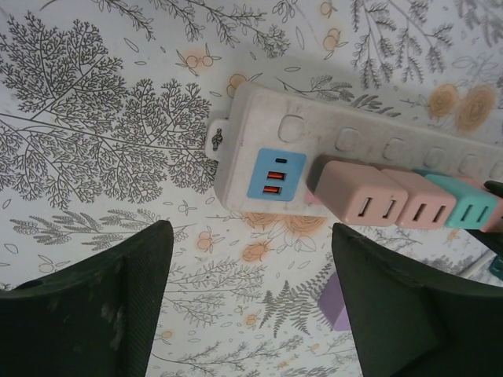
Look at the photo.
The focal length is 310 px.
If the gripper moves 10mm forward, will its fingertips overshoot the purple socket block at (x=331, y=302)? nope
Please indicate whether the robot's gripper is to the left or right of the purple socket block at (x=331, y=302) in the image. left
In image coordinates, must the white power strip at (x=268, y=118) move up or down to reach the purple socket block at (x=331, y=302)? down
